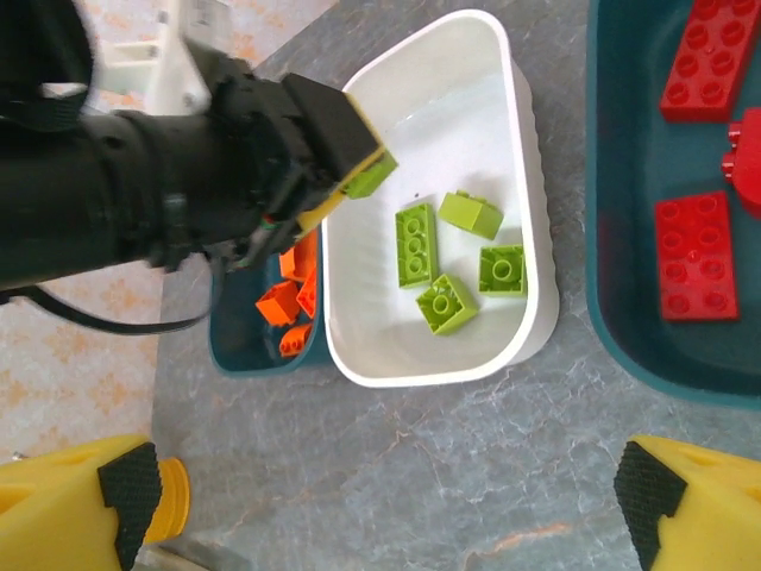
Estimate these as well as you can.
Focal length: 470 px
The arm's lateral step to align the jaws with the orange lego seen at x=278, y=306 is 4.0 in to the left.
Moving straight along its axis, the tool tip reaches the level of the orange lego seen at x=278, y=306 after 12.6 in.
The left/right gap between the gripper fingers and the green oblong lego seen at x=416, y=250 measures 1.0 in to the right.
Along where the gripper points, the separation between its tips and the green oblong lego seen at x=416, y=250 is 10.8 in.
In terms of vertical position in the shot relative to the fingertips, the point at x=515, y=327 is further up.
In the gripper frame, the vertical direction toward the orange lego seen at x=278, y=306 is down.
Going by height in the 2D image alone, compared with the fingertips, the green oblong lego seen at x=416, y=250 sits higher.
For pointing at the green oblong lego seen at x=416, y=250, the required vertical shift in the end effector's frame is down.
